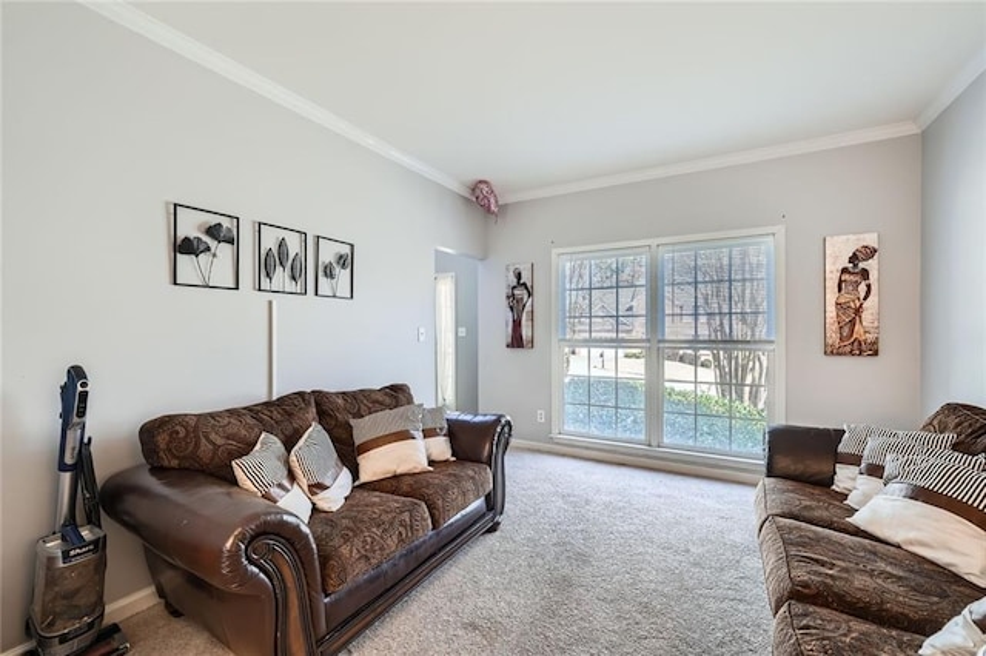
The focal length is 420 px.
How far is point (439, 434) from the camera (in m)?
2.607
